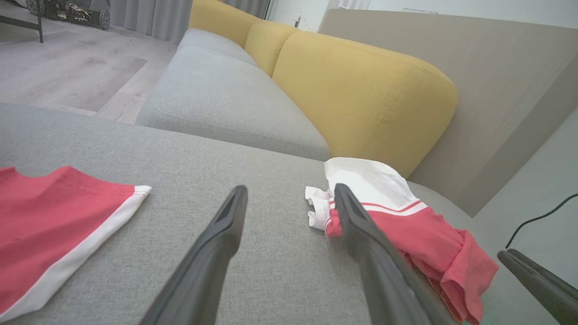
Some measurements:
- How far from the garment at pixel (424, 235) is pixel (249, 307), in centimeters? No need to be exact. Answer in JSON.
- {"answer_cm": 21}
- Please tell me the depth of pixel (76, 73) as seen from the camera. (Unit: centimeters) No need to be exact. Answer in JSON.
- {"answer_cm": 121}
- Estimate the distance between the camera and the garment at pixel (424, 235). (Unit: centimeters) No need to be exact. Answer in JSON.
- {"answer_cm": 26}
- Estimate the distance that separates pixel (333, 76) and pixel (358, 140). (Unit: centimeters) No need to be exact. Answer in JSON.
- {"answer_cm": 32}
